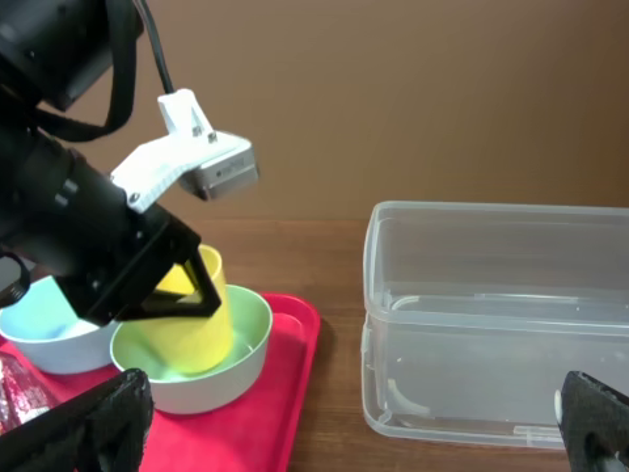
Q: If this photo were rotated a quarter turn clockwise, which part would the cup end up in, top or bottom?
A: Top.
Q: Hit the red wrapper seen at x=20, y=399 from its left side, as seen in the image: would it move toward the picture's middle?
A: Yes.
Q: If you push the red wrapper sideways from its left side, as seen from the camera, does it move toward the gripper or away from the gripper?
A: Toward the gripper.
